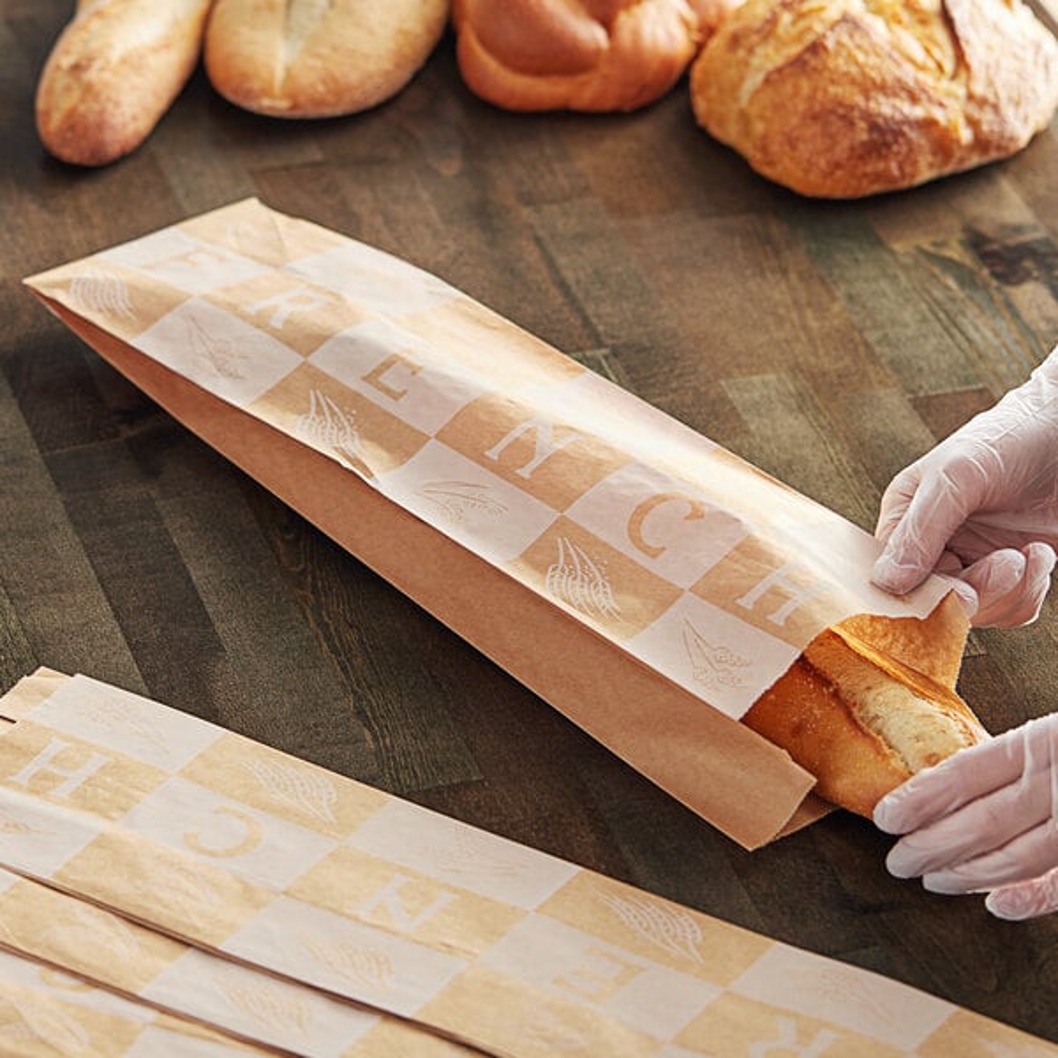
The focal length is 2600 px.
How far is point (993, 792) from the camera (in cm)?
115.0
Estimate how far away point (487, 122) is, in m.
1.672
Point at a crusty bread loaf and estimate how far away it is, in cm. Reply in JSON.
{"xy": [861, 720], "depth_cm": 118.2}
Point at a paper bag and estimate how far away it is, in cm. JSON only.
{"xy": [499, 489], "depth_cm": 126.1}
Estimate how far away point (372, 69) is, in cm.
164.1
